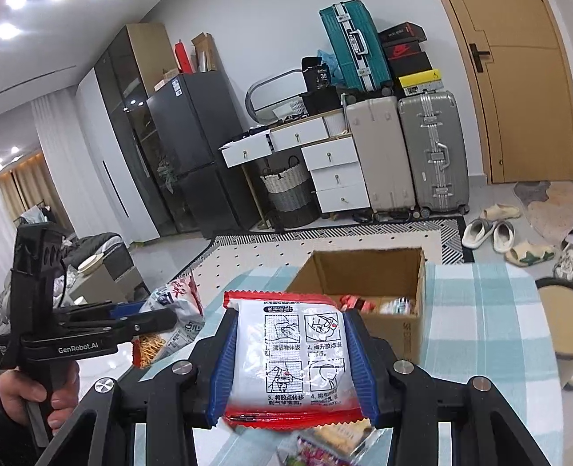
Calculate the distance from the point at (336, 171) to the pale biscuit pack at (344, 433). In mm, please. 1831 millimetres.
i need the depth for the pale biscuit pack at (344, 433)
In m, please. 0.276 metres.
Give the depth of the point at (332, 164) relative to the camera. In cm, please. 190.5 centimetres.
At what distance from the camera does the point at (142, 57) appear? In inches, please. 88.3 inches.
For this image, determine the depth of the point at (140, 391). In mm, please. 65 millimetres.
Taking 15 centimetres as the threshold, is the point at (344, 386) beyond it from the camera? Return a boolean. False
